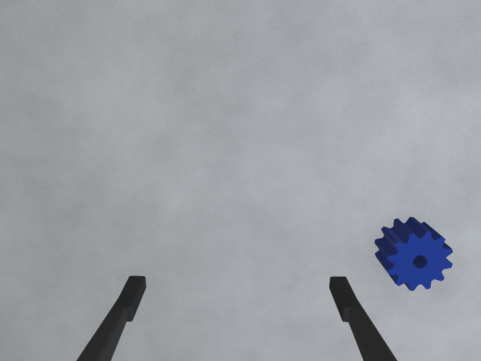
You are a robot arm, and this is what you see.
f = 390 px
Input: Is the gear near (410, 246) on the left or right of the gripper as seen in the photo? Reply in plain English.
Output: Right, that's it.
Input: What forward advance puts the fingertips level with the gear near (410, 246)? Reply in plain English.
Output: 0.5 inches more.
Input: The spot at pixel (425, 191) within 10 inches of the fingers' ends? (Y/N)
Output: Y
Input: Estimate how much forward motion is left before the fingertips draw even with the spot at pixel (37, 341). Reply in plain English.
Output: Approximately 1.3 inches.
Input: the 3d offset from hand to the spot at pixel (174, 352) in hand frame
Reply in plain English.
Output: Roughly 1.6 inches left, 2.8 inches down and 1.3 inches forward.
